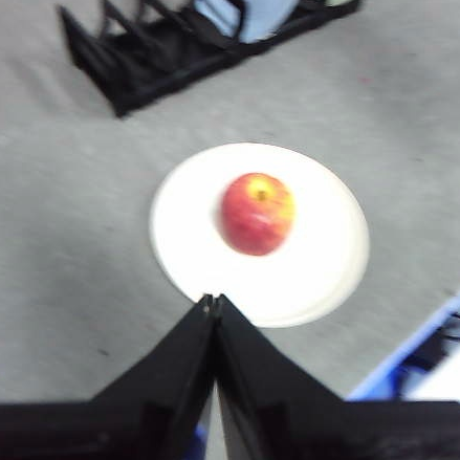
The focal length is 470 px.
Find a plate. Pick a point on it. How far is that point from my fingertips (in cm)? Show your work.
Where the fingertips would meet: pixel (213, 309), depth ≈ 13.3 cm
Plate: pixel (288, 286), depth ≈ 44.3 cm
Ahead = object depth − fingertip depth = 44.3 − 13.3 = 31.0 cm
Right of the fingertips ≈ 6.9 cm
Down from the fingertips ≈ 4.2 cm
Total distance = √(ahead² + right² + down²) = √(31.0² + 6.9² + 4.2²) = 32.0 cm
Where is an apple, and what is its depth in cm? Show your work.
Position in the image: (259, 204)
Opposite edges: (250, 253), (263, 174)
Apparent size = √((263 − 250)² + (253 − 174)²) = 80 px
Real size ≈ 7.8 cm
Depth = focal length × real size ÷ apparent size = 470 × 7.8 ÷ 80 = 45.8 cm
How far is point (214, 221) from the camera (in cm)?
48.0
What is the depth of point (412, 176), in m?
0.525
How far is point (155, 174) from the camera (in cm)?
51.5
